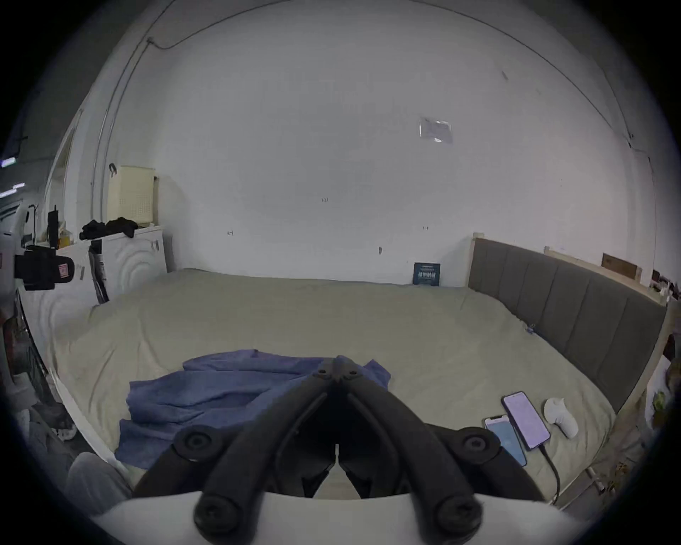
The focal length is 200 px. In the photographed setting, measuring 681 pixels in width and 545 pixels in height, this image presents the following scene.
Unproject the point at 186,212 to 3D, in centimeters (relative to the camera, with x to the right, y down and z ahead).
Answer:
(-116.1, -45.8, 118.2)

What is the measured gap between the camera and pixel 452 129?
944 mm

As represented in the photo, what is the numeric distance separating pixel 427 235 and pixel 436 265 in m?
0.200

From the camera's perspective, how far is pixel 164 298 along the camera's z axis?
2.379 feet

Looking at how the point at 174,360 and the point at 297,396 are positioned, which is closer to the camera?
the point at 297,396

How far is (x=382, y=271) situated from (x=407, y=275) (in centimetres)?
16.5

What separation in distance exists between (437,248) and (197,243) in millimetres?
1661

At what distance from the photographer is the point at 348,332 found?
62.5 centimetres

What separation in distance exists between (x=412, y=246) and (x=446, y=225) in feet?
0.859

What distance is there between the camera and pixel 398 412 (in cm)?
6.0

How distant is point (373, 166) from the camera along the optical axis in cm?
105.7

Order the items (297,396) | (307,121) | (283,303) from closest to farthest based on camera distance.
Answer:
(297,396) → (283,303) → (307,121)

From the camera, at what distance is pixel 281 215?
116.0cm

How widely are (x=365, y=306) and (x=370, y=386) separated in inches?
29.91

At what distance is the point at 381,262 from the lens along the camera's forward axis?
119.8 centimetres

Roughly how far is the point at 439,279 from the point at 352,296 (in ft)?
2.108

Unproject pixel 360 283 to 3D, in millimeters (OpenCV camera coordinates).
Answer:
(111, 60, 1129)

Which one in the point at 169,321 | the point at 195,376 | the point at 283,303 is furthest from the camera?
the point at 283,303

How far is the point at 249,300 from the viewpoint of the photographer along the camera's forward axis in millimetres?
822

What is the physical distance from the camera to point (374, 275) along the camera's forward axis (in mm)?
1219

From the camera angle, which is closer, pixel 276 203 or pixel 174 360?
pixel 174 360

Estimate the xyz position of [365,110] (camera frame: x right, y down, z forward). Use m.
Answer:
(0.149, -0.984, 0.962)

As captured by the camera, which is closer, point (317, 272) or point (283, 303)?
point (283, 303)
